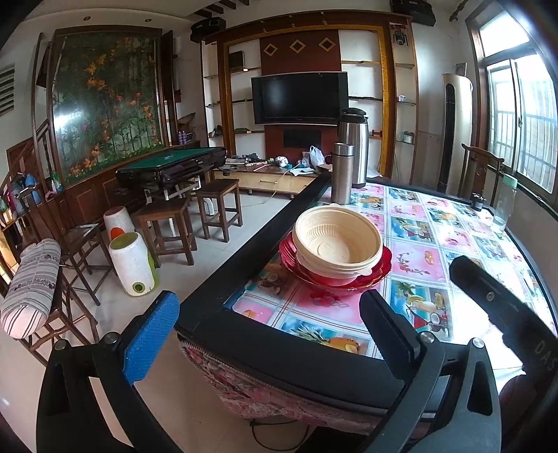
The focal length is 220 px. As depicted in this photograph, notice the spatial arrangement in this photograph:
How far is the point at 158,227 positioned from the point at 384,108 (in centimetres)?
269.4

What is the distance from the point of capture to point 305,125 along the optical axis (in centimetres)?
252.6

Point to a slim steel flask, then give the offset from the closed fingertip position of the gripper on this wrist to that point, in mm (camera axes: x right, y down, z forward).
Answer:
[341, 172], offset (221, -201, 471)

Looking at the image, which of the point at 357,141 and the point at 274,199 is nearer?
the point at 357,141

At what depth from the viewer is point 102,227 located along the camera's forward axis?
2153 millimetres

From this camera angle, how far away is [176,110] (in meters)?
3.01

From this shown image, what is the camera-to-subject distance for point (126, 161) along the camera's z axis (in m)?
2.39

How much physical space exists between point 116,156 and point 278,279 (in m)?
3.05

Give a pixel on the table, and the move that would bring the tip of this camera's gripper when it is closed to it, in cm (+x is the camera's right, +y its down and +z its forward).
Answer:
[244, 334], offset (-3.2, 11.1, 13.8)

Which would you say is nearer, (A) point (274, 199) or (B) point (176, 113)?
(A) point (274, 199)

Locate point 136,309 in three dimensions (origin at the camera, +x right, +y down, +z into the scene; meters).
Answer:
(-0.884, 0.546, 1.180)

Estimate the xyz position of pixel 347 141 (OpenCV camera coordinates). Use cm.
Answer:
(29.8, -32.4, 72.2)

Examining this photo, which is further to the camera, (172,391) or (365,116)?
(172,391)

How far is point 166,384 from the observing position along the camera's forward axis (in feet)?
2.46

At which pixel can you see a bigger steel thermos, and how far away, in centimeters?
(349, 148), 56.9 centimeters

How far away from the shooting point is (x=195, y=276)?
1470 mm

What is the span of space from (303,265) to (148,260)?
1.38m

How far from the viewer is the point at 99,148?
6.628 ft

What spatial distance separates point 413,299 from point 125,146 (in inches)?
131.37

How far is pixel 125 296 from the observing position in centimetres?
127.2
